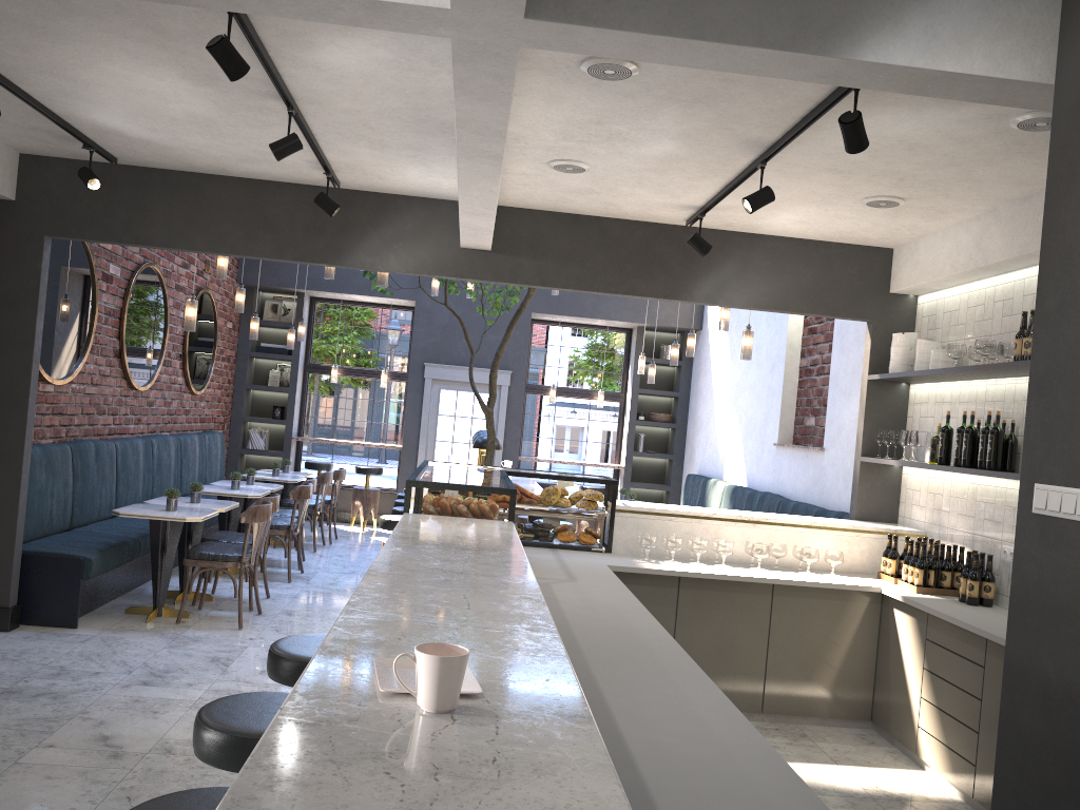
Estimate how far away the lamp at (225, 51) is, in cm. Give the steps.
Edges: (227, 14), (246, 74)
True size: about 21.9 cm
Size in the image = sqrt((246 - 227)^2 + (74 - 14)^2) = 63 px
Focal length: about 940 px
Depth = focal length * true size / size in the image = 940 * 21.9 / 63 = 326.8 cm
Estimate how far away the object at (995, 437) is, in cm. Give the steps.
Edges: (997, 410), (994, 470)
True size: about 31.8 cm
Size in the image = sqrt((997 - 994)^2 + (470 - 410)^2) = 60 px
Depth = focal length * true size / size in the image = 940 * 31.8 / 60 = 498.2 cm
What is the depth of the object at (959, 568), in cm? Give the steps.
Edges: (960, 547), (957, 589)
True size: about 23.8 cm
Size in the image = sqrt((960 - 957)^2 + (589 - 547)^2) = 42 px
Depth = focal length * true size / size in the image = 940 * 23.8 / 42 = 532.7 cm
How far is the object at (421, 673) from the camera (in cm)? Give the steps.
Edges: (375, 684), (479, 685)
True size: about 17.9 cm
Size in the image = sqrt((479 - 375)^2 + (685 - 684)^2) = 104 px
Depth = focal length * true size / size in the image = 940 * 17.9 / 104 = 161.8 cm
